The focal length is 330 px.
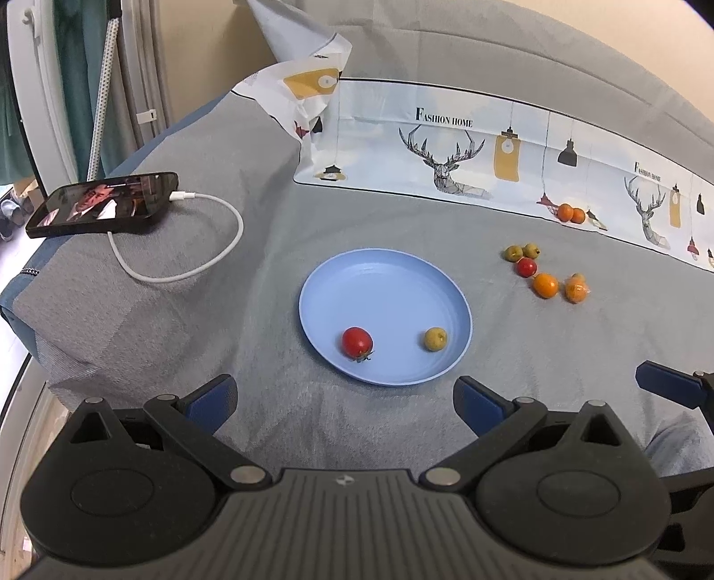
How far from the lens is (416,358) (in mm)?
345

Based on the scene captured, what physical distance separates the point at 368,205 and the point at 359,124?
0.225m

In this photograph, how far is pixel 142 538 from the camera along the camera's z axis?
3.6cm

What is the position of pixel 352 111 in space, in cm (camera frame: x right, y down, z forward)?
(0.8, -38.8, 61.6)

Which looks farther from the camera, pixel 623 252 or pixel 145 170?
pixel 623 252

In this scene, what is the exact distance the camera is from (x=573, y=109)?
1.768ft

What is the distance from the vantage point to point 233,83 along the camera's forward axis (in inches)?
29.14

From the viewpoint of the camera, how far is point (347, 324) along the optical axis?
0.369 meters

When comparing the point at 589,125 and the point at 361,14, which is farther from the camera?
the point at 589,125

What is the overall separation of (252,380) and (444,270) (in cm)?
29.7

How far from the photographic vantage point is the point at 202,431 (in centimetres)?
7.5

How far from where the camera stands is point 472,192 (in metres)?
0.610

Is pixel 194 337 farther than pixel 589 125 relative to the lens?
No

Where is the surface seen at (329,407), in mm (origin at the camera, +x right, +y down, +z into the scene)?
(-18, 102, 301)

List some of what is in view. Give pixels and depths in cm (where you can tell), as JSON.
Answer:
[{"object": "wrapped orange", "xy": [576, 289], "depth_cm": 41.5}, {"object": "white charging cable", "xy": [198, 270]}, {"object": "red tomato", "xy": [357, 341], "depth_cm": 33.1}, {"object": "small yellow-green fruit", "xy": [435, 338], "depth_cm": 34.4}, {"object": "blue plate", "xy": [384, 286], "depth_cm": 41.1}, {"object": "phone", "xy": [103, 205], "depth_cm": 22.3}]

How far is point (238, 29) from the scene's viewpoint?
624 millimetres

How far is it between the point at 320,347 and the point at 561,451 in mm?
286

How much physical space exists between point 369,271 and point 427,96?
44.0 cm
